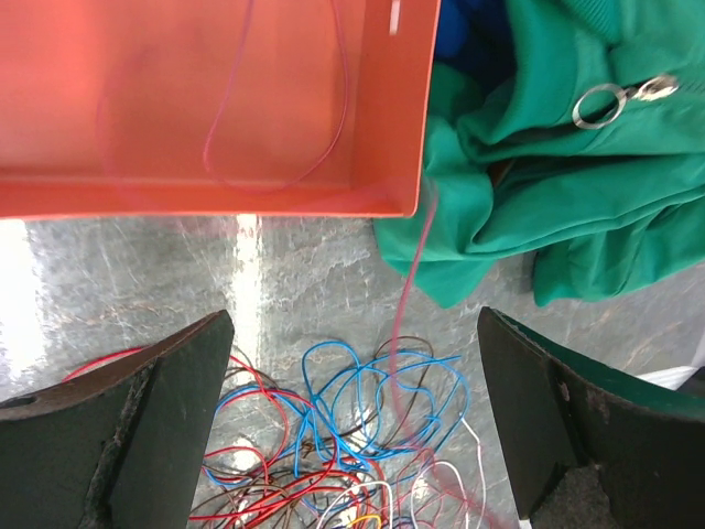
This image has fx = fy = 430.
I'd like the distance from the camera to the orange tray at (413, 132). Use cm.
20.0 centimetres
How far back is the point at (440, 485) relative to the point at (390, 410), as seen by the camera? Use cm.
7.2 centimetres
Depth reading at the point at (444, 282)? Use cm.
28.2 centimetres
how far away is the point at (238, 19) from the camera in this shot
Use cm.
20.3 centimetres
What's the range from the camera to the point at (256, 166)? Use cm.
23.2 centimetres
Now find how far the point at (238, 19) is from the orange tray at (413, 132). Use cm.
10.0 centimetres
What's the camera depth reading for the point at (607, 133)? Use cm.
20.9 centimetres
